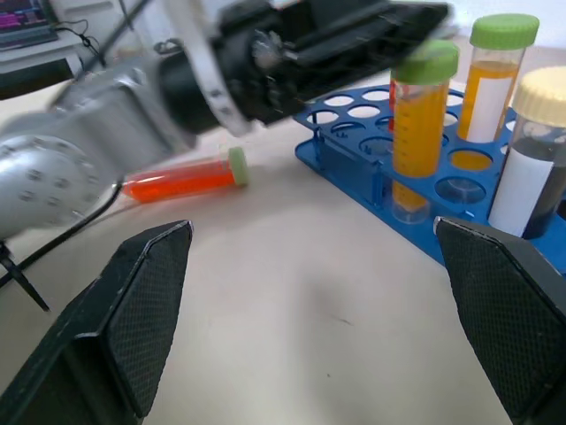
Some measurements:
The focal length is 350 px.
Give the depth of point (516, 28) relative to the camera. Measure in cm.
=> 19.9cm from the camera.
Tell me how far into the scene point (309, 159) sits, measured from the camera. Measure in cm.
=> Estimated at 31.9cm.
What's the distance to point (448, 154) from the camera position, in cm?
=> Somewhere near 24.2cm.
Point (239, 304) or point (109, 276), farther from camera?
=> Point (239, 304) sits farther back.
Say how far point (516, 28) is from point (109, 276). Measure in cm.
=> ~24.4cm
